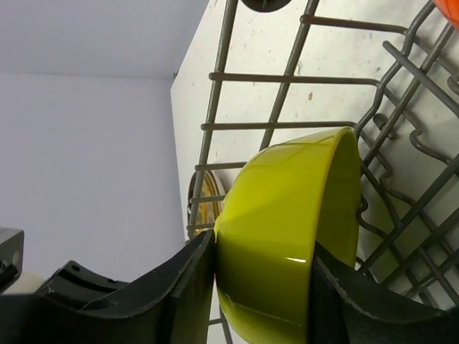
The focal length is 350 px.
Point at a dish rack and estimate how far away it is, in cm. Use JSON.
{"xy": [422, 269], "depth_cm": 17.3}
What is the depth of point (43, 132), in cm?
72.0
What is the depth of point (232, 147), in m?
0.432
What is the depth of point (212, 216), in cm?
48.0
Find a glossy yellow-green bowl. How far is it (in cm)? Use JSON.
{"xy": [293, 197], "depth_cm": 11.3}
